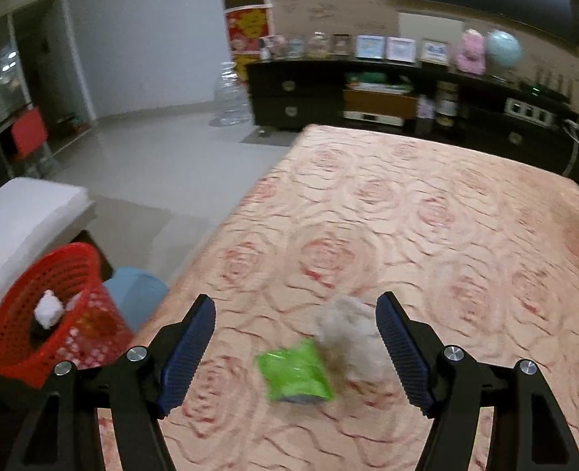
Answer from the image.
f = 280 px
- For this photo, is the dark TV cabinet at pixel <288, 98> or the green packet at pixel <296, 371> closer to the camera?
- The green packet is the nearer one.
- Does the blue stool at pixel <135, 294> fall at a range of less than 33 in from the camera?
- yes
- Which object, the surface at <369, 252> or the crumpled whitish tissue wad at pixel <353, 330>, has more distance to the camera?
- That would be the surface at <369, 252>.
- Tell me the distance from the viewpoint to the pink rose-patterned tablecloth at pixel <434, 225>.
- Approximately 32.9 cm.
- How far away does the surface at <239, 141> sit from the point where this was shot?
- The depth is 154.7 cm.
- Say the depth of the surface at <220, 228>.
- The camera is 37.0 cm from the surface at <220, 228>.
